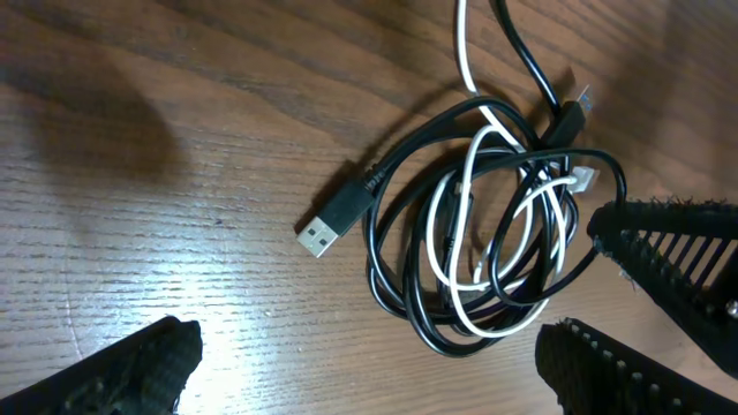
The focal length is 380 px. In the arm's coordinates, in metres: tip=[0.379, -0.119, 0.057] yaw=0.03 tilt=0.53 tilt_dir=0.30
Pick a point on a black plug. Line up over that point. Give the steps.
Black plug: at (337, 219)
Spot straight below the gripper: (286, 244)
Gap right in the picture ≈ 0.018 m
Gap up in the picture ≈ 0.010 m
Picture right, in the arm's axes = (cos(yaw), sin(yaw)) = (cos(0.03), sin(0.03)) = (1.000, 0.030)
Picture up, in the arm's axes = (-sin(yaw), cos(yaw)) = (-0.030, 1.000)
Move = gap right · picture right + gap up · picture up = 0.018 · (1.000, 0.030) + 0.010 · (-0.030, 1.000) = (0.018, 0.011) m
Goal = tip + move = (0.379, -0.119) + (0.018, 0.011) = (0.397, -0.108) m
Length of the move = √(0.018² + 0.011²) = 0.021 m
Lined up to begin with (within 0.02 m)? 0.021 ≥ 0.02, so no
